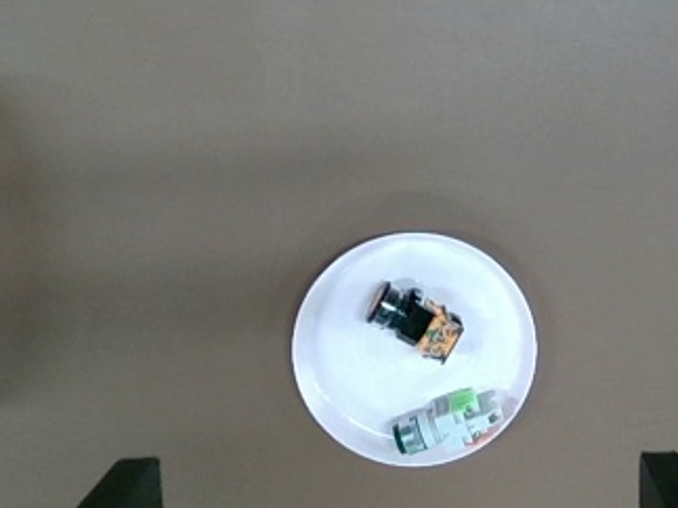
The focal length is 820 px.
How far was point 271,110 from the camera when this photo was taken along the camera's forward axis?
2.000 ft

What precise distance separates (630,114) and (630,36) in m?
0.058

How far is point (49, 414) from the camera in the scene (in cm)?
68.2

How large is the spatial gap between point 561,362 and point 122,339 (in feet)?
1.118

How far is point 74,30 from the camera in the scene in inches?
24.04

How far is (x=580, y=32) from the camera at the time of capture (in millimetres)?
573

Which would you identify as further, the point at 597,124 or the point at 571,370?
the point at 571,370

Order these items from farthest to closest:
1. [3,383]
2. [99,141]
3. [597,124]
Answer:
[3,383] → [99,141] → [597,124]

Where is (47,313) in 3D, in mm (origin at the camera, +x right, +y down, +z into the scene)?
(-220, 44, 664)

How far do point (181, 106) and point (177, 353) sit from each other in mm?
192

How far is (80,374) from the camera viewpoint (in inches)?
26.47

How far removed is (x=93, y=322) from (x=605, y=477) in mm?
422

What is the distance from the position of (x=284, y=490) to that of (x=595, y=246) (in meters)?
0.313

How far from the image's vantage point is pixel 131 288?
2.140 feet

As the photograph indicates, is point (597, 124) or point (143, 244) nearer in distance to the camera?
point (597, 124)

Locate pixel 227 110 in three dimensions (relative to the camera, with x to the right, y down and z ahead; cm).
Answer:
(-8.1, -10.8, 61.3)

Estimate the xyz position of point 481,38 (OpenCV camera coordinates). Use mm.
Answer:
(105, -159, 581)

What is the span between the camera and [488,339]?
0.630 metres

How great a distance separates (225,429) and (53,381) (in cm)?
13.7

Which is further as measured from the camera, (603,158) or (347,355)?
(347,355)

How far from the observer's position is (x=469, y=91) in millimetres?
591

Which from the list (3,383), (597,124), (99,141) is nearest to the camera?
(597,124)

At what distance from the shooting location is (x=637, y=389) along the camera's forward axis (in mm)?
632
